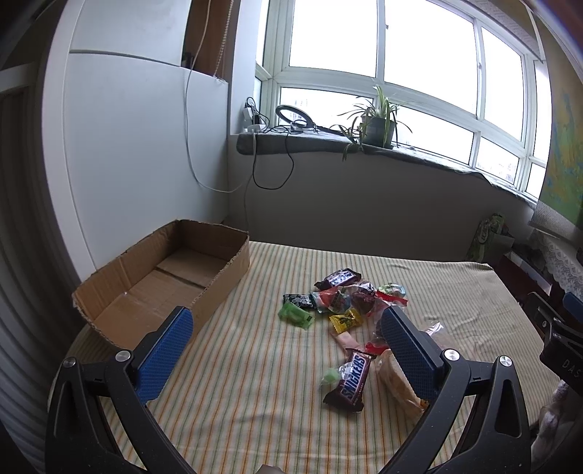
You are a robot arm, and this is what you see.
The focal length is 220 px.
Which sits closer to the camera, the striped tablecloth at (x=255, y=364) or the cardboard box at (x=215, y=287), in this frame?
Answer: That would be the striped tablecloth.
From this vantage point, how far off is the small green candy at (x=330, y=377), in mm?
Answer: The depth is 200mm.
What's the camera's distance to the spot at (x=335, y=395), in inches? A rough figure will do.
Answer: Estimated at 7in.
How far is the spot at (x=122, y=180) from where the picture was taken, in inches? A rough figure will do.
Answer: I'd estimate 12in.
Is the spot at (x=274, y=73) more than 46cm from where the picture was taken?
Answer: yes
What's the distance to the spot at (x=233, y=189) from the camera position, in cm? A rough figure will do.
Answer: It's 80cm away.
